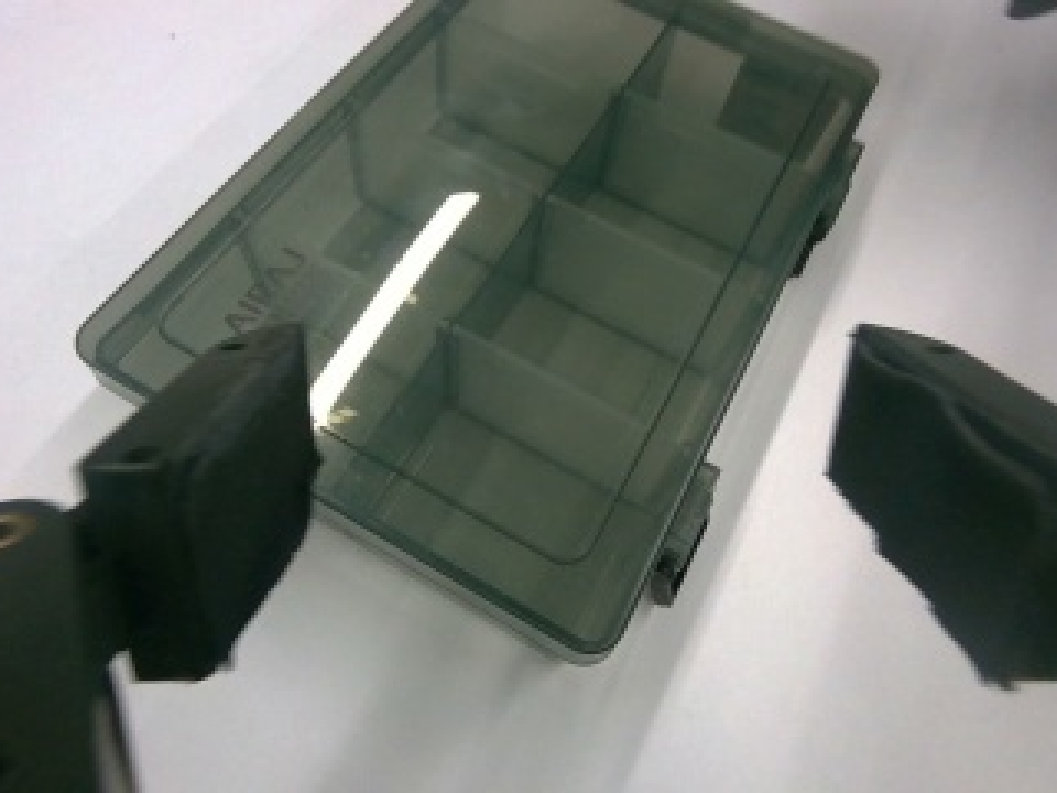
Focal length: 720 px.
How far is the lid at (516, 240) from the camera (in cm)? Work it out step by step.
Real size ≈ 13.4 cm
Opposite edges: (301, 112), (738, 373)
Size in the image = sqrt((738 - 301)^2 + (373 - 112)^2) = 509 px
Distance = focal length * real size / size in the image = 720 * 13.4 / 509 = 19.0 cm
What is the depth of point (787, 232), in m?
0.189
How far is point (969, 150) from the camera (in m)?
0.273
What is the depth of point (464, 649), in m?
0.178
